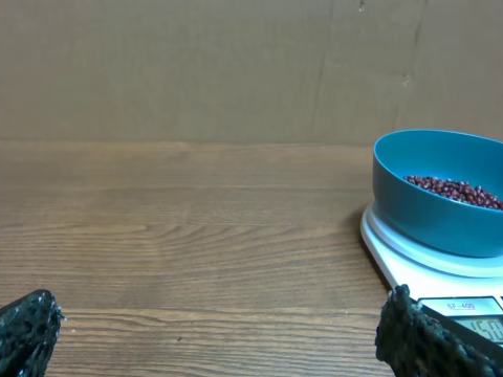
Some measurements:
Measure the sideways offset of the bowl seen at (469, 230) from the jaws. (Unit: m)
Right by 0.195 m.

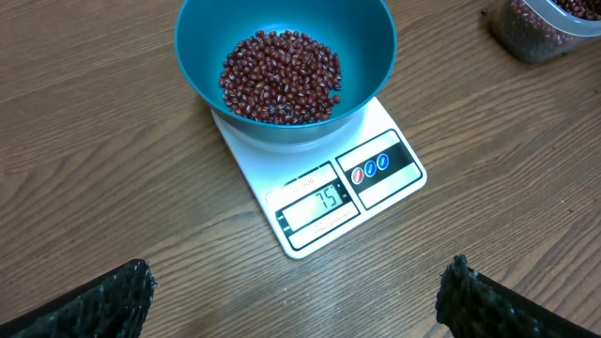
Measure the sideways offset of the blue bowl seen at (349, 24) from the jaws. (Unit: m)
Right by 0.044 m.

